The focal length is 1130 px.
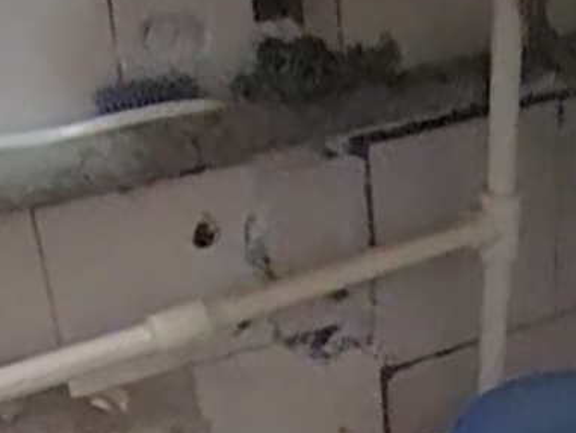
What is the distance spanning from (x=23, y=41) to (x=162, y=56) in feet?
0.288

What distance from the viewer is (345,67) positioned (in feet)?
2.341

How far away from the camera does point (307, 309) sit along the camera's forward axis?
2.754 ft

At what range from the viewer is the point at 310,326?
856 mm

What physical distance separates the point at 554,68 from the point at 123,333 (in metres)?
0.338

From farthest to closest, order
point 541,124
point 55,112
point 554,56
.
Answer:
point 541,124 > point 554,56 > point 55,112

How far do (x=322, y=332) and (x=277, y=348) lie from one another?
40 millimetres

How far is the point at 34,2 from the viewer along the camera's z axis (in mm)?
674

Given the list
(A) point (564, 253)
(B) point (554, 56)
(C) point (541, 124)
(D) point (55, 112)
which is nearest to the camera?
(D) point (55, 112)

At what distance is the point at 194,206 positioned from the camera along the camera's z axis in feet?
2.568

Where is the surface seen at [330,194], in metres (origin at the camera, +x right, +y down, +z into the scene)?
(0.031, -0.016, 0.820)

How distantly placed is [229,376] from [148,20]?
0.275 metres

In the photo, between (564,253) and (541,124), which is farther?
(564,253)

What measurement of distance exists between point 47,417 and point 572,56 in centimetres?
43.8

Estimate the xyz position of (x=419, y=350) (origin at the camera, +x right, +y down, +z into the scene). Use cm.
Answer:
(10.4, 10.6, 88.3)

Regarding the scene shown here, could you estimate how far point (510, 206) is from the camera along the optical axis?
79.6 centimetres

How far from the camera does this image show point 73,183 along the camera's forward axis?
0.675m

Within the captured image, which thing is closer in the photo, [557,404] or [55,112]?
[55,112]

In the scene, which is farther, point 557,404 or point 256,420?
point 256,420

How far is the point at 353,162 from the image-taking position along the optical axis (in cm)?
80.9

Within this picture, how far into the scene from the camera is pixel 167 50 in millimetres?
719

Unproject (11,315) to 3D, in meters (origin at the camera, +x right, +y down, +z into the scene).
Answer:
(-0.180, 0.065, 0.753)

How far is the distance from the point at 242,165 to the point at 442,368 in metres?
0.247
